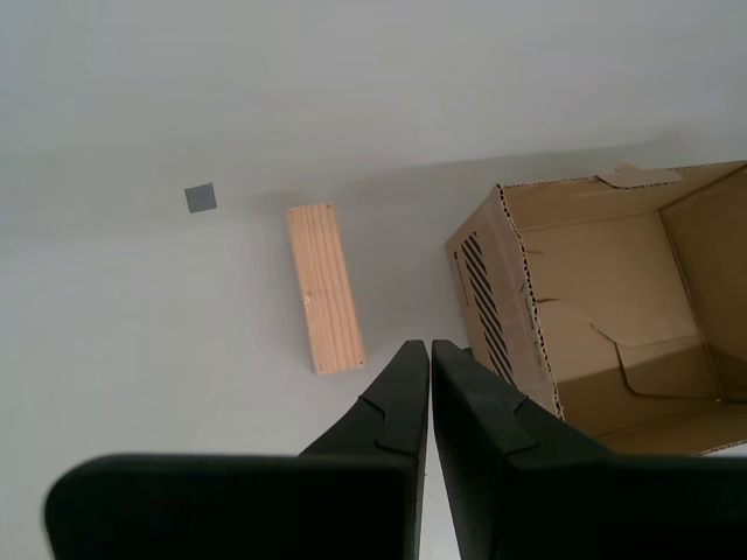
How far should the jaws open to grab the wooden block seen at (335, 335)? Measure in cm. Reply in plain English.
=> The real width of the wooden block seen at (335, 335) is roughly 3.3 centimeters.
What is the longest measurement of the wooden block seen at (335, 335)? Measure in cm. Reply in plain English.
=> In the real world, the longest dimension of the wooden block seen at (335, 335) is about 12.2 centimeters.
